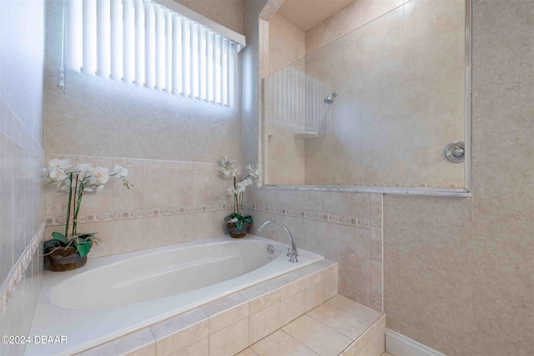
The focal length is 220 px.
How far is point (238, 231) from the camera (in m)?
1.96
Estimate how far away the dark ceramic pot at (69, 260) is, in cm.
123.7
